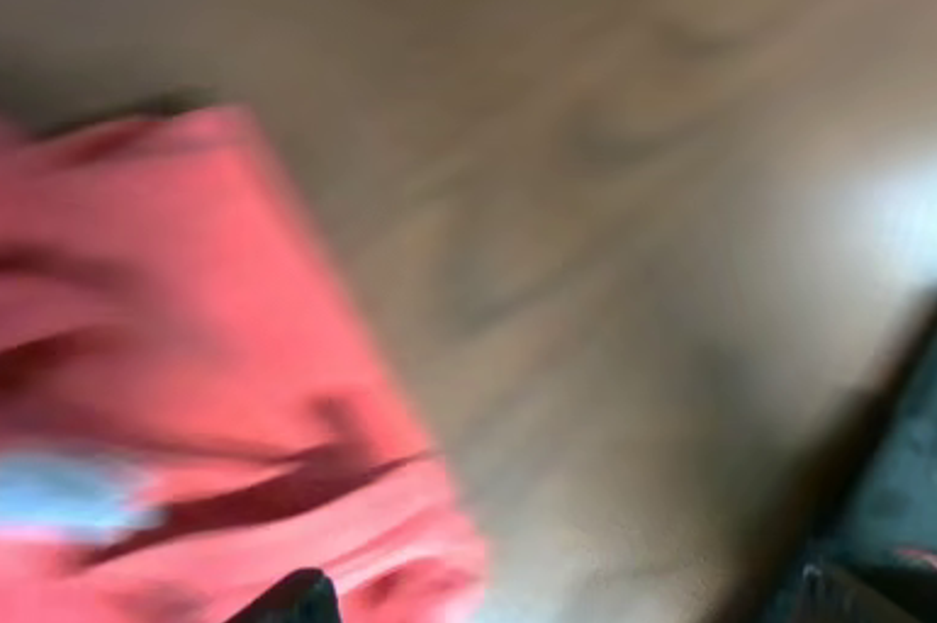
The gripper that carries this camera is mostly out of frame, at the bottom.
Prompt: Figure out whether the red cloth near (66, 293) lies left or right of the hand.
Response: Pretty sure it's left.

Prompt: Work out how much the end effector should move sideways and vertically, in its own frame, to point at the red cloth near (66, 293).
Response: Go 14.9 cm left and 2.2 cm down.

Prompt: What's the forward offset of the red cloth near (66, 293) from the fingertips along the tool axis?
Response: Roughly 14.4 cm ahead of the tips.

